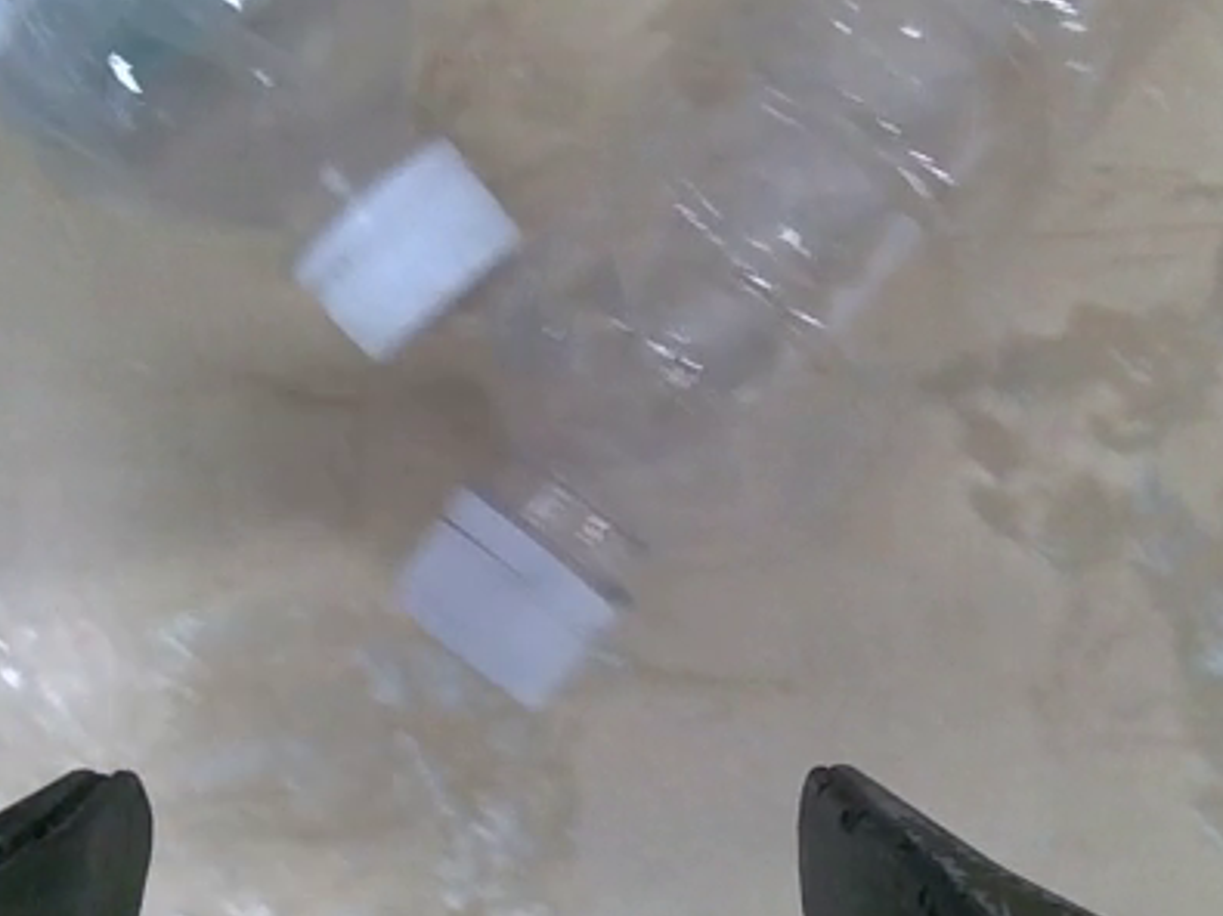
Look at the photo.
A gripper closing on the white cap at (x=422, y=236) needs an opening of about 19 millimeters.
Tip to tip, the white cap at (x=422, y=236) measures about 28 millimeters.
When the white cap at (x=422, y=236) and the bottle at (x=930, y=51) are compared by camera distance, the farther is the bottle.
The 3D distance between the bottle at (x=930, y=51) and the white cap at (x=422, y=236) comes to 116 millimeters.
